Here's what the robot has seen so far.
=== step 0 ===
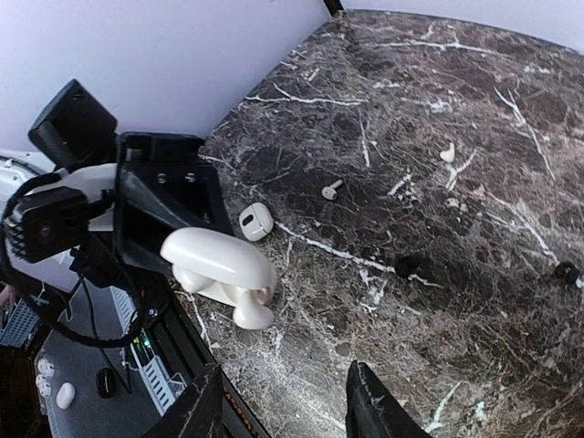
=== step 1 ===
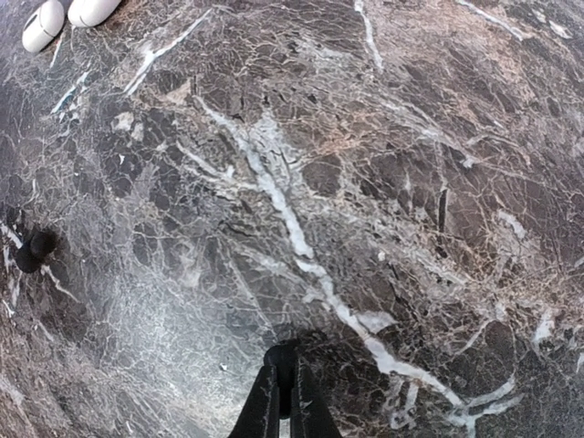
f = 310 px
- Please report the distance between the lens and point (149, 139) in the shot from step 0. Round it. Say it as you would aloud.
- Nineteen centimetres.
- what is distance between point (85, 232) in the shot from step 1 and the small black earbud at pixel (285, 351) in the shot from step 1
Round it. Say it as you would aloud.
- Twelve centimetres.
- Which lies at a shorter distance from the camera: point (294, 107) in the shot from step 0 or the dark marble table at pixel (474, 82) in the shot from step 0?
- The dark marble table at pixel (474, 82) in the shot from step 0.
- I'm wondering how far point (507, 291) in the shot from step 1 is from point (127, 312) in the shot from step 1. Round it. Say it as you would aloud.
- Sixteen centimetres.
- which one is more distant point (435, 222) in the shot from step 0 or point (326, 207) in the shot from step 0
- Point (326, 207) in the shot from step 0.
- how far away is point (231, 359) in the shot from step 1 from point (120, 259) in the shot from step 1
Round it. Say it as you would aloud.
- Seven centimetres.
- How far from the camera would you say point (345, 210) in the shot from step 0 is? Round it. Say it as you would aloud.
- Thirty-eight centimetres.
